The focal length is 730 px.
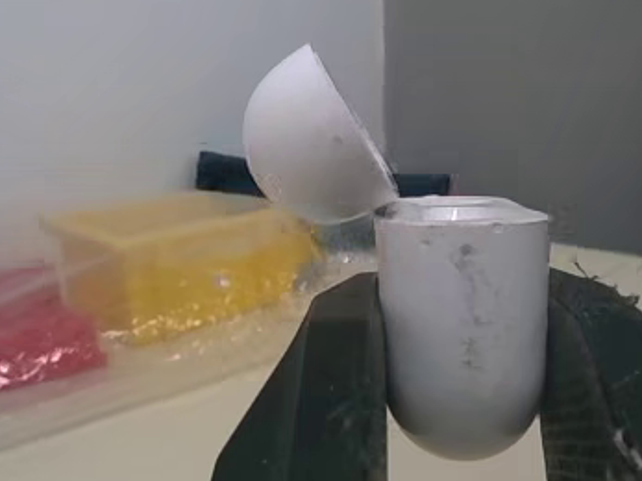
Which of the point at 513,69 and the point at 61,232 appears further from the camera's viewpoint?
the point at 513,69

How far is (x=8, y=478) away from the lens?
0.365 m

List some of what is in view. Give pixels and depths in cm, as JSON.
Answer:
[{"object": "earbud case", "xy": [459, 345], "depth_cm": 7.8}]

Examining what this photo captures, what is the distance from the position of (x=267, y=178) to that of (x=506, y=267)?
3.4 cm

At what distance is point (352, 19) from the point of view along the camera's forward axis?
0.891 m

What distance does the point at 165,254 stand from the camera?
19.44 inches

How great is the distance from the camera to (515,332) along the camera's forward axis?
78 mm

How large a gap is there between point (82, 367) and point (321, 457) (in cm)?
39.9

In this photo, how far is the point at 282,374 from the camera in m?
0.078

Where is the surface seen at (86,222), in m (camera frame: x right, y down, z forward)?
(-0.173, -0.013, 0.560)

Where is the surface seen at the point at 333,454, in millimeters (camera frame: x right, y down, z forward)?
(1, 19, 64)

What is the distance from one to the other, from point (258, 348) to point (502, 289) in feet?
1.372

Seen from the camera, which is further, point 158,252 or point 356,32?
point 356,32

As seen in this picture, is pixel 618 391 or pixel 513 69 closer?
pixel 618 391

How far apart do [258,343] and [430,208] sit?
0.415 meters

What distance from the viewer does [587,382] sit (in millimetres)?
70

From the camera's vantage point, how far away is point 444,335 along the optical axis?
78mm

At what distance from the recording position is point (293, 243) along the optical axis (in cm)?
54.7
